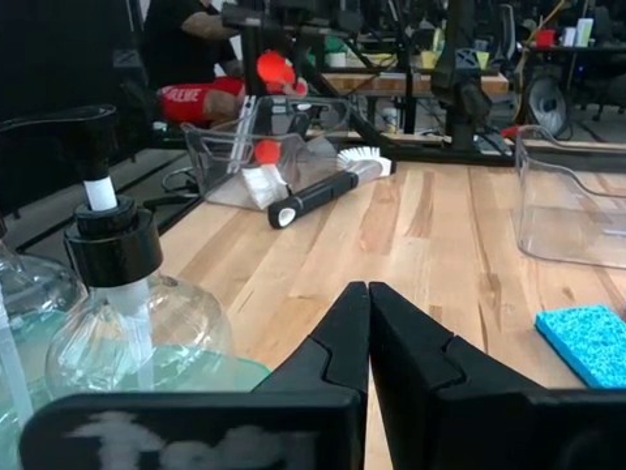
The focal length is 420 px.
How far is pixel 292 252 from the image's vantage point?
0.472 m

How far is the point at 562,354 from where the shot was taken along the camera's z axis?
30.9 centimetres

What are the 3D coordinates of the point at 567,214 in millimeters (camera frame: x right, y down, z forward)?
(299, -24, 479)

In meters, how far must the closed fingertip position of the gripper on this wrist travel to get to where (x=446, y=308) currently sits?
0.286

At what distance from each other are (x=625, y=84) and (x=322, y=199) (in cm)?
412.3

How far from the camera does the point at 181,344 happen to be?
0.211 m

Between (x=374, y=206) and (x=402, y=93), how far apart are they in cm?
118.0

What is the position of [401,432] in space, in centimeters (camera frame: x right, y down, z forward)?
(1.6, 3.7, 7.7)

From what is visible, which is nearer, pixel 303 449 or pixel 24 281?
pixel 303 449

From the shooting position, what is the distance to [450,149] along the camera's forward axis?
28.95 inches

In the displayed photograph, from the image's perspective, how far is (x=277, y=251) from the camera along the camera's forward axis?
47.6cm

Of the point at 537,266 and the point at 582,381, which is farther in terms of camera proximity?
the point at 537,266

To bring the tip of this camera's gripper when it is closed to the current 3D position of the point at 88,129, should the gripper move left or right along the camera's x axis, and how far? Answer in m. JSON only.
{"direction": "left", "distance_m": 0.096}

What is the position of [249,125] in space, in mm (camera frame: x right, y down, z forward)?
(-105, -183, 718)

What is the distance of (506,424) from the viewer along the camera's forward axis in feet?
0.134

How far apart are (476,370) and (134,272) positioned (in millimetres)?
138

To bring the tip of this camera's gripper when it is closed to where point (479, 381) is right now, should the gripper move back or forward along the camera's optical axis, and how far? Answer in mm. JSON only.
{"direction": "back", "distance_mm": 49}

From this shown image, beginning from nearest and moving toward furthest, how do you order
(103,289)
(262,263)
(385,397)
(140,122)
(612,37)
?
(385,397) < (103,289) < (262,263) < (140,122) < (612,37)

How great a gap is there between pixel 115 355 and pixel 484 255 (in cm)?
38.0

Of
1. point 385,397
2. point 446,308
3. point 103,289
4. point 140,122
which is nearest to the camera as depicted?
point 385,397

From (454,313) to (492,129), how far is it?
51.9 cm

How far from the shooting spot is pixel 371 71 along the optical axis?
173.4cm

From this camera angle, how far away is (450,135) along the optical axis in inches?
28.77

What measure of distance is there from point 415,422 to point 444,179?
0.628 metres

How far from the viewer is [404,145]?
765mm

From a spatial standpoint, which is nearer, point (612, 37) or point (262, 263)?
point (262, 263)

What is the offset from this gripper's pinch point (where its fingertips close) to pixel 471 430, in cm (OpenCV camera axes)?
(0.2, 0.4, -6.0)
